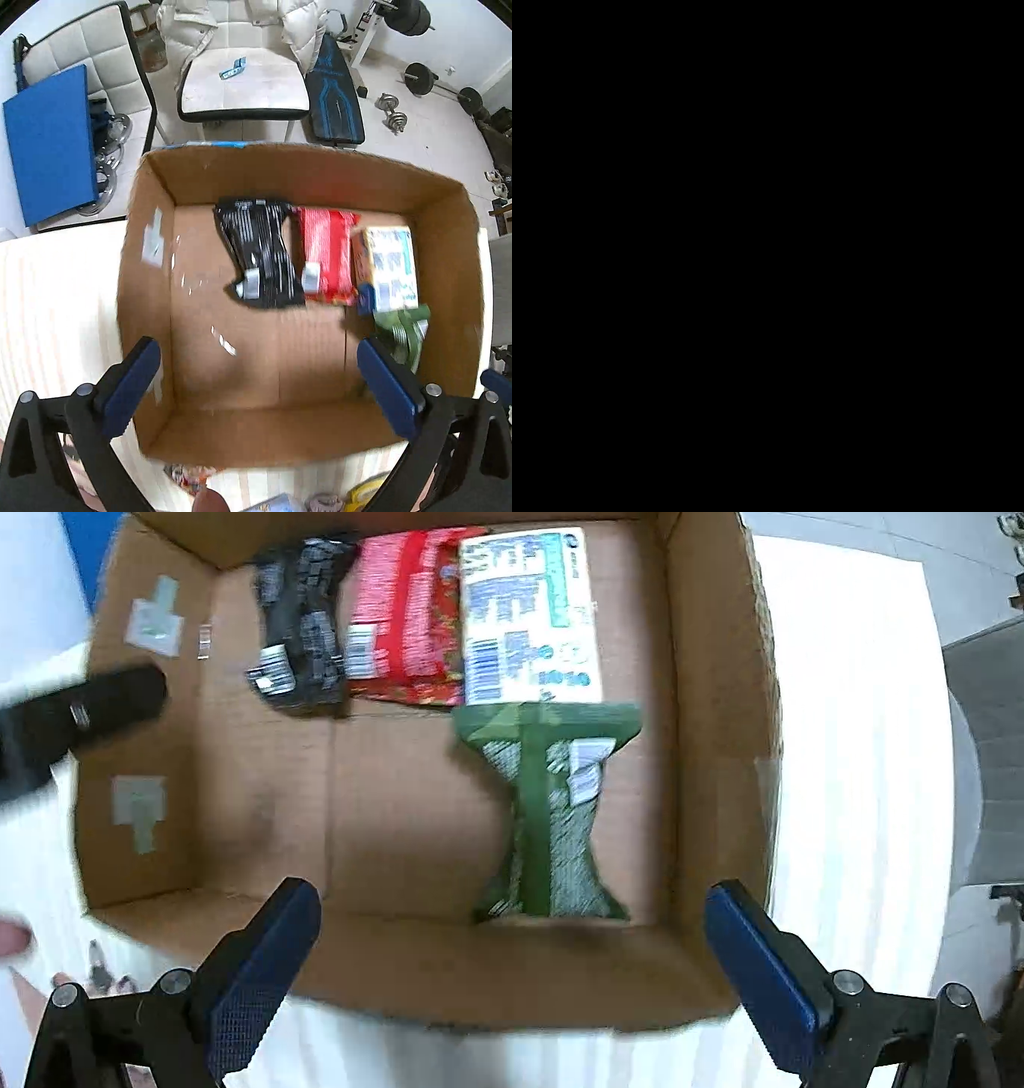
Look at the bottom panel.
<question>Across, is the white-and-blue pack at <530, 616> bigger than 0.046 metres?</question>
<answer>Yes</answer>
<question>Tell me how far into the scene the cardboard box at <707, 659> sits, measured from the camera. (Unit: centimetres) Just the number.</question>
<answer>18.6</answer>
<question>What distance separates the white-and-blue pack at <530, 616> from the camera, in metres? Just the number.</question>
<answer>0.201</answer>
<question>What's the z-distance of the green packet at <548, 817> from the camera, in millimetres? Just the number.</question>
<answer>179</answer>
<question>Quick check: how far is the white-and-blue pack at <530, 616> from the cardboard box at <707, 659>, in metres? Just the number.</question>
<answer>0.082</answer>
